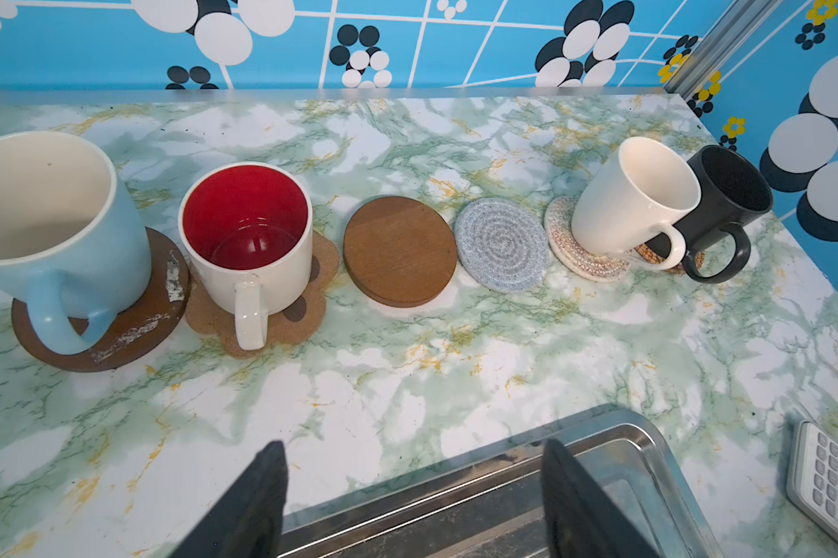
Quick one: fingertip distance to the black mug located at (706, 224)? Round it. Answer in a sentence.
The black mug located at (706, 224) lies roughly 0.43 meters from the fingertips.

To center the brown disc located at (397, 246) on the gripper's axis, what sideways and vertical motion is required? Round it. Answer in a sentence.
The alignment correction needed for the brown disc located at (397, 246) in the tool frame is 0.01 meters left and 0.08 meters down.

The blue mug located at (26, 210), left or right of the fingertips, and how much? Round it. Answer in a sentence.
In the left-right direction, the blue mug located at (26, 210) is displaced from the claw by 0.24 meters left.

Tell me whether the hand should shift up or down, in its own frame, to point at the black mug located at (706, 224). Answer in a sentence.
To aim directly at the black mug located at (706, 224), the end effector must shift, in its own frame, down.

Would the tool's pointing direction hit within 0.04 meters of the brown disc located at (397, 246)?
no

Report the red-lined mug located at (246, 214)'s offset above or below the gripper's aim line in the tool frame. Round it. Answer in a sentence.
The up/down offset of the red-lined mug located at (246, 214) from the tool axis, in gripper coordinates, is 0.04 meters down.

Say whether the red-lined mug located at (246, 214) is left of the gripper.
yes

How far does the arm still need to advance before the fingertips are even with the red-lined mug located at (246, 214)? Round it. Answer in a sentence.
Only counting the approach direction, the red-lined mug located at (246, 214) is forward of the fingertip plane by 0.24 meters.

